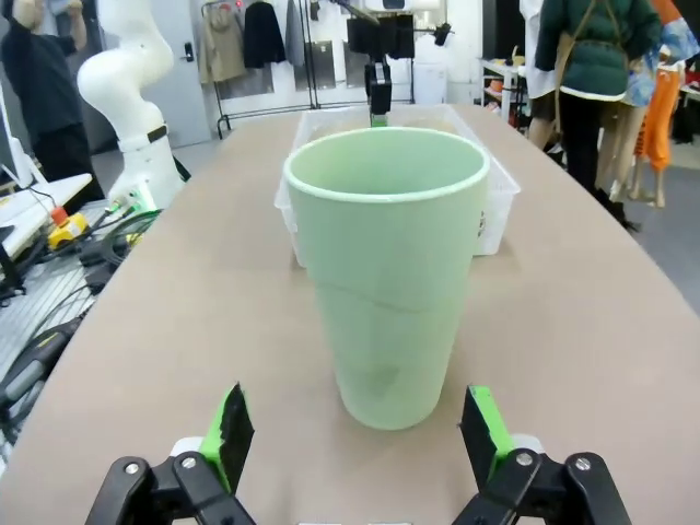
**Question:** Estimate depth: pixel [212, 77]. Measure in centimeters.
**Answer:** 333.4 cm

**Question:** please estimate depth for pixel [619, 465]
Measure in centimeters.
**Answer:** 18.5 cm

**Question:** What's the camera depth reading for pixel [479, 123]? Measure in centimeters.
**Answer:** 73.9 cm

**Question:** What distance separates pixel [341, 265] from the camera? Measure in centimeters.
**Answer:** 15.3 cm

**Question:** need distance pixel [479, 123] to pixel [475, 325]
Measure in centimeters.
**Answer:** 58.8 cm

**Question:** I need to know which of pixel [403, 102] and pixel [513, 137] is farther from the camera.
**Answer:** pixel [403, 102]

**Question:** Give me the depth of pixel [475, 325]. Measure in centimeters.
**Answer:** 29.7 cm

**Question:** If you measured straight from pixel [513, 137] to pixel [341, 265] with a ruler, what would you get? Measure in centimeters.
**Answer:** 64.0 cm

